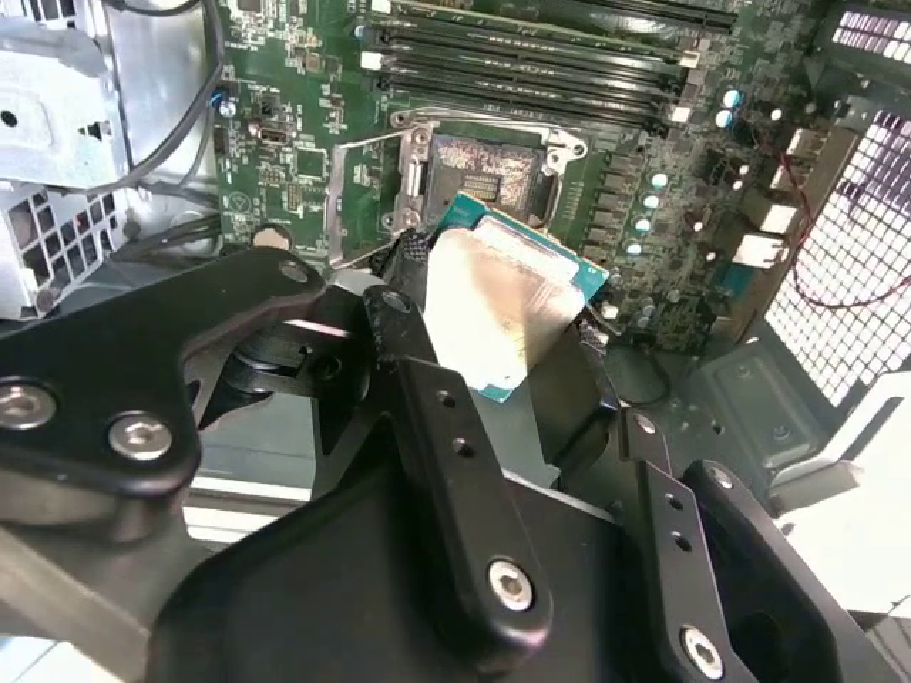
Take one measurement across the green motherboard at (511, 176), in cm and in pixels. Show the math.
Actual size ~ 29.0 cm
Endpoints: (219, 176), (760, 176)
Apparent size = 760 - 219 = 541 px
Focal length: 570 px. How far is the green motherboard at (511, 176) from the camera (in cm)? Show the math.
Distance = focal length * actual size / apparent size = 570 * 29.0 / 541 = 30.6 cm
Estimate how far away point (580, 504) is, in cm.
9.1
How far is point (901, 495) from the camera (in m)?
0.24
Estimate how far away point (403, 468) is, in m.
0.08
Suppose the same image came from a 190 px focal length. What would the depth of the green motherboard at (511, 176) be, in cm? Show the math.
Distance = focal length * actual size / apparent size = 190 * 29.0 / 541 = 10.2 cm
